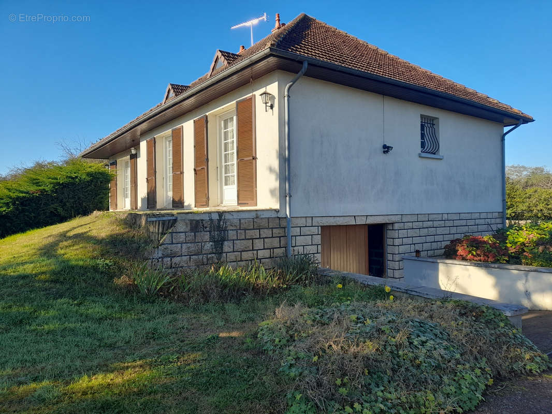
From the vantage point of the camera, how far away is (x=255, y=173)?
7641 millimetres

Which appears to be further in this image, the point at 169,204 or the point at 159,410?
the point at 169,204

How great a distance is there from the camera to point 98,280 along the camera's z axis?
5.58m

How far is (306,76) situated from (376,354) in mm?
5722

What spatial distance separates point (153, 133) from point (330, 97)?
21.1 ft

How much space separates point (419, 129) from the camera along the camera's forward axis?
9.58 metres

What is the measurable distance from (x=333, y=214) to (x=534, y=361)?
179 inches

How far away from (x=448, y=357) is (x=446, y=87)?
8.69m

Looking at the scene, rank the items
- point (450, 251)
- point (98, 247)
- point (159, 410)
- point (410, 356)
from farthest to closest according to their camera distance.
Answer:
point (450, 251)
point (98, 247)
point (410, 356)
point (159, 410)

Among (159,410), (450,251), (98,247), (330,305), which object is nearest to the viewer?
(159,410)

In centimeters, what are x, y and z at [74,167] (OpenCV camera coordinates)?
(-677, -133, 1307)

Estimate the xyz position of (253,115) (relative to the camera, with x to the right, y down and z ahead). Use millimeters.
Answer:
(-434, -1804, 7680)

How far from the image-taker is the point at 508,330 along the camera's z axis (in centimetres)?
395

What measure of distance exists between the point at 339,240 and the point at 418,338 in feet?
17.9

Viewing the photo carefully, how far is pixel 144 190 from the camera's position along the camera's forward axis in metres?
12.8

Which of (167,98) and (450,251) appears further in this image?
(167,98)

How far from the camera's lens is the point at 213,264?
6258 millimetres

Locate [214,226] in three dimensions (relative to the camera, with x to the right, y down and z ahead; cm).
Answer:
(-101, 33, 638)

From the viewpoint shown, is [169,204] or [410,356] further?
[169,204]

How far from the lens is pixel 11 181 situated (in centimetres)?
1326

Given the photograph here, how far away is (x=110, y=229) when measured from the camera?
7348 mm

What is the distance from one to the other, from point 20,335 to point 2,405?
146cm

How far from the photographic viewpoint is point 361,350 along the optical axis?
3051 millimetres
